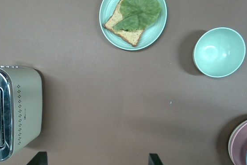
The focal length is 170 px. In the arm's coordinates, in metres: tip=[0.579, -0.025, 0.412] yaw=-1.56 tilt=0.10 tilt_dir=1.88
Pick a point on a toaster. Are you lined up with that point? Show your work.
Toaster: pixel (6, 111)
Going straight down, the gripper lands at: (117, 101)
Error right in the image ≈ -0.272 m
Error up in the image ≈ 0.002 m
Image right, in the arm's axes = (cos(yaw), sin(yaw)) = (cos(-1.56), sin(-1.56)) = (0.011, -1.000)
Image up, in the arm's axes = (-sin(yaw), cos(yaw)) = (1.000, 0.011)
Move = error right · image right + error up · image up = -0.272 · (0.011, -1.000) + 0.002 · (1.000, 0.011) = (-0.001, 0.272) m
Goal = tip + move = (0.579, -0.025) + (-0.001, 0.272) = (0.578, 0.247) m
Length of the move = √((-0.001)² + 0.272²) = 0.272 m
Lined up (within 0.02 m)? 0.272 ≥ 0.02, so no
